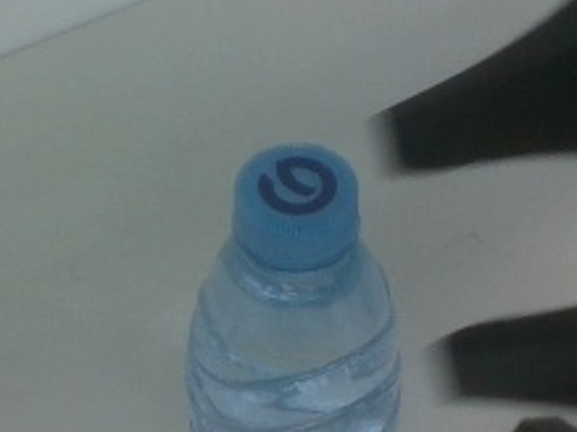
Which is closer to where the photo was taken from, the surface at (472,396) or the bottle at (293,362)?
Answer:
the surface at (472,396)
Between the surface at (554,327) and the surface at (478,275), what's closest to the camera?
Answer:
the surface at (554,327)
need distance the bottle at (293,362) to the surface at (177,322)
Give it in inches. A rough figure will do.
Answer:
6 in
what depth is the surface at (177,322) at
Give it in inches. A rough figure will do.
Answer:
19 in
